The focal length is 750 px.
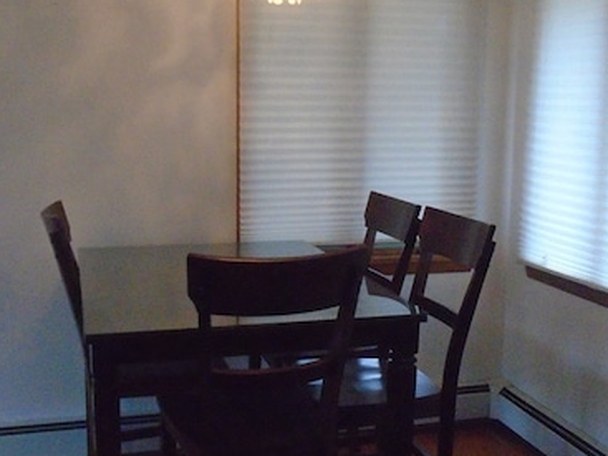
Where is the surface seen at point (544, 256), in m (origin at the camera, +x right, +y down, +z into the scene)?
(0.99, 0.11, 3.09)

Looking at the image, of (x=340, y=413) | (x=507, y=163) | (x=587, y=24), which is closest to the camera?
(x=340, y=413)

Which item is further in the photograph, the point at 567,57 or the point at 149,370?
the point at 567,57

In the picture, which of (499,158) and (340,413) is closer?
(340,413)

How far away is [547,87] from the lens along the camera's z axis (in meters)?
3.03

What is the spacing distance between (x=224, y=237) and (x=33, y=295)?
774 mm

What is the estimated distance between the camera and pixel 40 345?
9.67 feet

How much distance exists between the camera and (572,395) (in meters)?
2.95

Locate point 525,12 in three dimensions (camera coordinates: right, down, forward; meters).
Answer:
(0.95, -0.92, 3.18)

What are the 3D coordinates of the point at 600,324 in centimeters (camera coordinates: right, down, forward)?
(108, 35, 276)

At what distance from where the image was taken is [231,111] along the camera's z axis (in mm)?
2996

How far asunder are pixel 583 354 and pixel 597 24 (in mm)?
1228

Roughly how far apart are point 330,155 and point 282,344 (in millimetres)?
1351

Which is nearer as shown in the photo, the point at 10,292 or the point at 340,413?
the point at 340,413

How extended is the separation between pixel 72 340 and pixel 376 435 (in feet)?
4.35

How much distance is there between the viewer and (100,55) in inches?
112

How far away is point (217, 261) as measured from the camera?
163 centimetres

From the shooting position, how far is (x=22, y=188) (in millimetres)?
2850

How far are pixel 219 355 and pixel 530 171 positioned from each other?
5.96ft

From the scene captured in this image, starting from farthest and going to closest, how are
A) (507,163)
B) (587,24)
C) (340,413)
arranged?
(507,163)
(587,24)
(340,413)

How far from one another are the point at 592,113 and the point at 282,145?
1200 millimetres

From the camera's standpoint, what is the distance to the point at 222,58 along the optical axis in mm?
2954

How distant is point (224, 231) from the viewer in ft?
10.1
